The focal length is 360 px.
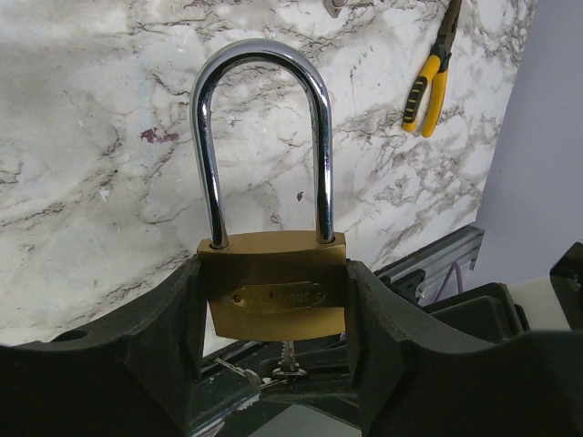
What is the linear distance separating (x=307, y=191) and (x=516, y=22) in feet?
1.41

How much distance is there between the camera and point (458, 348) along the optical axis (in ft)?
0.20

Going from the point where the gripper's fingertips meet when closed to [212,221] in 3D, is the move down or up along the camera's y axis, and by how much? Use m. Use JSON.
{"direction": "up", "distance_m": 0.019}

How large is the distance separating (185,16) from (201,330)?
0.19m

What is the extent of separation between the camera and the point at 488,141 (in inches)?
23.09

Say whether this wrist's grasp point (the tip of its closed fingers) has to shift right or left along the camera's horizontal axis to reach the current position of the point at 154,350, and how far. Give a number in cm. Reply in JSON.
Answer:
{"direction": "left", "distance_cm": 2.5}

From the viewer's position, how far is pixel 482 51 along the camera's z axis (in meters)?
0.47

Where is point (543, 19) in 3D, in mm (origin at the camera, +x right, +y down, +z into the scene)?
(379, -310, 539)

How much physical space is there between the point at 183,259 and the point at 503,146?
59.0 cm

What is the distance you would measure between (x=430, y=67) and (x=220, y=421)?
447 millimetres

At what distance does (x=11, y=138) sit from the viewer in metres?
0.18

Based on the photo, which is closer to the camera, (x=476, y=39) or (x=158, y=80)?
(x=158, y=80)

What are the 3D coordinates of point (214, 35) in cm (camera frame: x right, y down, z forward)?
(-5.3, -12.5, 23.5)

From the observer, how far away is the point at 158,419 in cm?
8.4

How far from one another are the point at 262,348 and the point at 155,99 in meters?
0.28

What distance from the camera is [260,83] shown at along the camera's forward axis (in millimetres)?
271

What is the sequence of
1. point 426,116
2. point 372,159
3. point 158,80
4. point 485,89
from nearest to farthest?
point 158,80 < point 372,159 < point 426,116 < point 485,89

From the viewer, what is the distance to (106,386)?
0.06 m

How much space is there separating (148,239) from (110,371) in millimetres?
208

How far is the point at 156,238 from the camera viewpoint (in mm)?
260

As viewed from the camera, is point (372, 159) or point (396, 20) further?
point (372, 159)

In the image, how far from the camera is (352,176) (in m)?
0.38

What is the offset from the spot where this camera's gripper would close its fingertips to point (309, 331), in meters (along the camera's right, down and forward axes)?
(0.013, 0.027, 0.001)

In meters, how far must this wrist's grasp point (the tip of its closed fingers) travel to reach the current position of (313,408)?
0.10

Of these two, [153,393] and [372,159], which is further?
[372,159]

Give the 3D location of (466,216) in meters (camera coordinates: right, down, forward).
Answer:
(0.310, -0.012, 0.639)

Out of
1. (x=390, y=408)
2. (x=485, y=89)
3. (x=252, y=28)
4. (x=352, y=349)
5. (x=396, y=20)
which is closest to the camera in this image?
(x=390, y=408)
